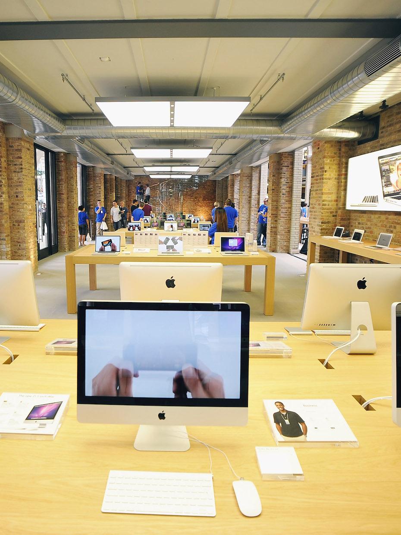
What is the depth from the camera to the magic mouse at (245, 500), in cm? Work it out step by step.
Opposite edges: (242, 479), (253, 517)
True size across the line of sight ≈ 11.9 cm
Size in the image = √((253 − 242)² + (517 − 479)²) = 40 px
Focal length ≈ 360 px
Depth = focal length × true size / size in the image = 360 × 11.9 / 40 = 107.1 cm
